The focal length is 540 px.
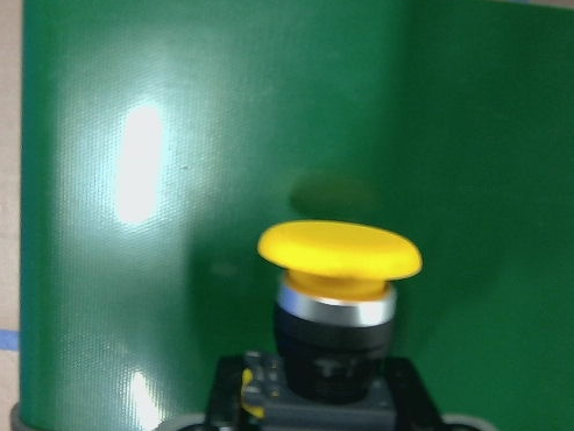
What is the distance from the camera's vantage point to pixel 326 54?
0.489 feet

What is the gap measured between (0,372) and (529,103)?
249mm

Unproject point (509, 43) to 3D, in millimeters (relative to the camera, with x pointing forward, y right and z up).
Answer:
(149, 62, 48)

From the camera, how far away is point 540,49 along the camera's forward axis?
0.491 ft

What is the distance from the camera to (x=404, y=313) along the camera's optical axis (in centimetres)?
17.0

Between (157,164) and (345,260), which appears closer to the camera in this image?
(345,260)

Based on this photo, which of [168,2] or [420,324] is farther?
[420,324]

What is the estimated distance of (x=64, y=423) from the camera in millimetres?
179

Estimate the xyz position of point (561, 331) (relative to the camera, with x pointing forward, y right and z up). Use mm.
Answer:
(172, 86, -36)

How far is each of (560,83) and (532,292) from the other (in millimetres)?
64

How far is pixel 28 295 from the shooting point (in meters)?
0.169

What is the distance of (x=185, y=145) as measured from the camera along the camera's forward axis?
0.155 meters

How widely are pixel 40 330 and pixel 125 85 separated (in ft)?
0.269

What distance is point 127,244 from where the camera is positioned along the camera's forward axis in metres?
0.163

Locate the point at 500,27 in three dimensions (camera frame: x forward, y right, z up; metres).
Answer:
(0.148, 0.059, 0.052)

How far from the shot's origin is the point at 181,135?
0.508ft

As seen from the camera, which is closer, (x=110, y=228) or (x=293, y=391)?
(x=293, y=391)

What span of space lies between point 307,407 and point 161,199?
72 millimetres

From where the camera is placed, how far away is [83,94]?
0.495 ft

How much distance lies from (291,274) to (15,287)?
0.158m

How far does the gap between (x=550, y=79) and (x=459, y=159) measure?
0.033m
